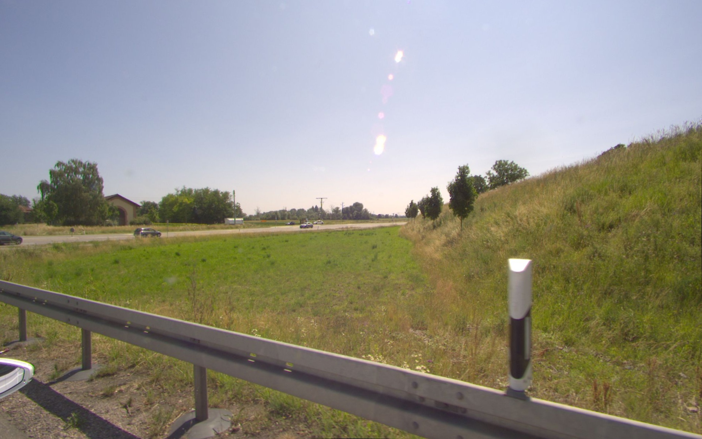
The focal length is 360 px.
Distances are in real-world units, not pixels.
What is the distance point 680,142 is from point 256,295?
1950 cm

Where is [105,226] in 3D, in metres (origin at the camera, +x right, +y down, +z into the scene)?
(-47.75, 0.01, 69.75)

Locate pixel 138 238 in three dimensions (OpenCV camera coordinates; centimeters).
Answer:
(-2712, 154, 4576)

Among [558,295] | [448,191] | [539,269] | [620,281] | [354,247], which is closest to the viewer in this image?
[620,281]

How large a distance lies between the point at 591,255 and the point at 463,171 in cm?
1687

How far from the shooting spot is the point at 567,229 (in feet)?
46.8

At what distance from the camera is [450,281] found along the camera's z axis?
17175 mm

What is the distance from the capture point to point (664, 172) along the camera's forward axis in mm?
13869

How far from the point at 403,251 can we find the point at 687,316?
97.7ft

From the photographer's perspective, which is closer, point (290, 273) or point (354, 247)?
point (290, 273)

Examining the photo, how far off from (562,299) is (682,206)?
4.69 metres

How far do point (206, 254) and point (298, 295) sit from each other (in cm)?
2196

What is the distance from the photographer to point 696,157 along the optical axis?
13.2 metres

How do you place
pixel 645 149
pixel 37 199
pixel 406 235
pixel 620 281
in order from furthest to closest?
pixel 37 199
pixel 406 235
pixel 645 149
pixel 620 281

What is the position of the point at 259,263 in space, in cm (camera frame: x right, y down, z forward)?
(-734, 283, 2860)

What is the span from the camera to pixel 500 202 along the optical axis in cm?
2890

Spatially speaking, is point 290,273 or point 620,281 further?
point 290,273

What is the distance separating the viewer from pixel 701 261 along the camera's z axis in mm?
8687

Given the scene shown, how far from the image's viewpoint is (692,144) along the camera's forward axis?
13.3 meters

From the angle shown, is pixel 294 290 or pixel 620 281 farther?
pixel 294 290

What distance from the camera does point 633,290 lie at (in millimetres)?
9606

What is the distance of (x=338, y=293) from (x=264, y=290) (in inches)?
147

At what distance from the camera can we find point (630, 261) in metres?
10.2
